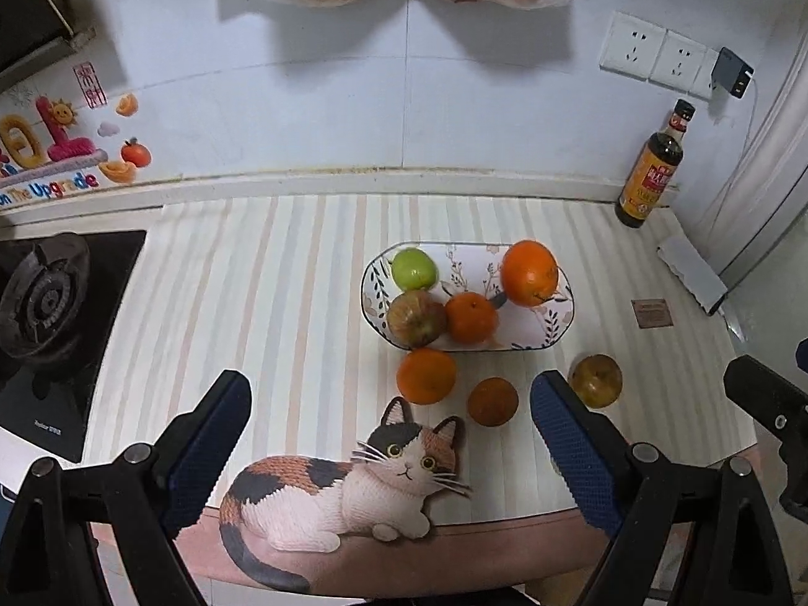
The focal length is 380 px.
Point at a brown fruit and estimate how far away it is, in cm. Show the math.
Position in the image: (415, 316)
Endpoints: (398, 296), (434, 340)
Size in pixels = sqrt((434 - 398)^2 + (340 - 296)^2) = 57 px
Actual size ≈ 6.3 cm
Depth = focal length * actual size / size in pixels = 380 * 6.3 / 57 = 42.0 cm
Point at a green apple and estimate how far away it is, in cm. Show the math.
Position in the image: (415, 272)
Endpoints: (391, 271), (436, 266)
Size in pixels = sqrt((436 - 391)^2 + (271 - 266)^2) = 45 px
Actual size ≈ 5.4 cm
Depth = focal length * actual size / size in pixels = 380 * 5.4 / 45 = 45.6 cm
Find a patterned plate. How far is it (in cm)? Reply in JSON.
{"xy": [466, 266], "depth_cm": 50.8}
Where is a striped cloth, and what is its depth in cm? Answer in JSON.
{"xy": [250, 285], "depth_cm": 50.0}
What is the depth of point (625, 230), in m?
0.565
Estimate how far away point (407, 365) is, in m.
0.386
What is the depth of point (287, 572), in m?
0.292
